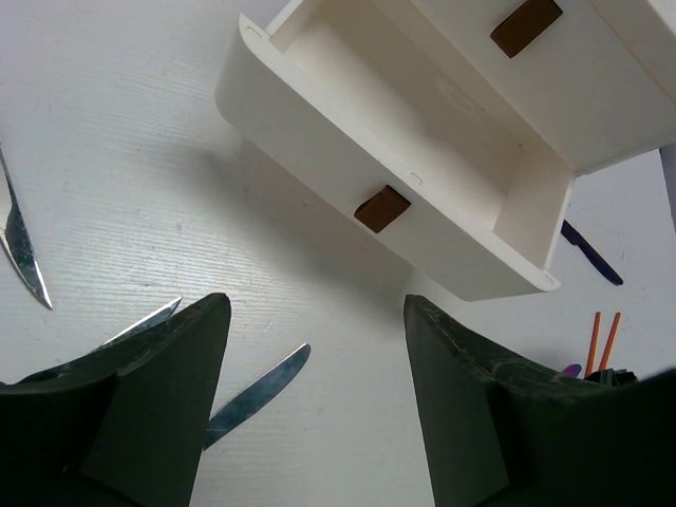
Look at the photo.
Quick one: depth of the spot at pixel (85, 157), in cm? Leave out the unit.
30.8
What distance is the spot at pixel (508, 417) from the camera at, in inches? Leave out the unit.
2.5
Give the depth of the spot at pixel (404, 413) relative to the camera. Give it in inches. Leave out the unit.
15.1
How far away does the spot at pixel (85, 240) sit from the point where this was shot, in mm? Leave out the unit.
297
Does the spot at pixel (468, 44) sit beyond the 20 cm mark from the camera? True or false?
true
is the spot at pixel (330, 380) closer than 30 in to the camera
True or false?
true
